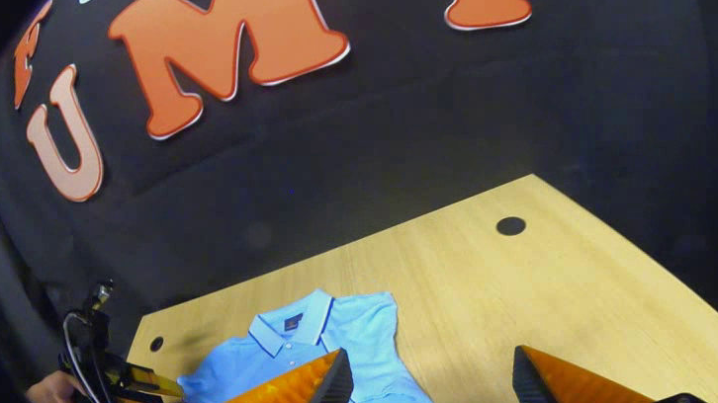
**Question:** How far back from the lens is pixel (x=593, y=123) (centimeters)? Tell me briefly.
**Answer:** Approximately 51.6 cm.

**Question:** I need the actual distance from pixel (x=604, y=72) to pixel (x=210, y=144), not the on-screen one. (Unit: centimeters) Tell me briefly.
**Answer:** That's roughly 74.8 cm.

**Question:** Depth to pixel (x=302, y=180), please. (Unit: centimeters) Tell me briefly.
**Answer:** 54.1 cm or so.

